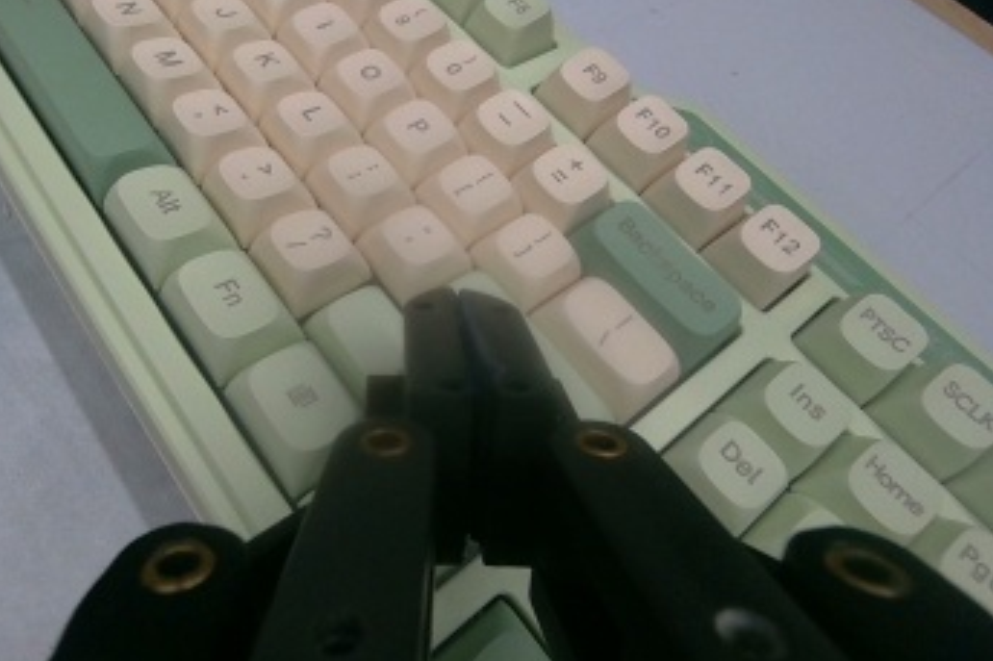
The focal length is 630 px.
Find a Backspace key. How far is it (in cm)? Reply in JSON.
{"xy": [656, 269], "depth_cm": 12.6}
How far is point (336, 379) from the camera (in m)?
0.11
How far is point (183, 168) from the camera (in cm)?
12.9
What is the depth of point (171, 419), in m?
0.11
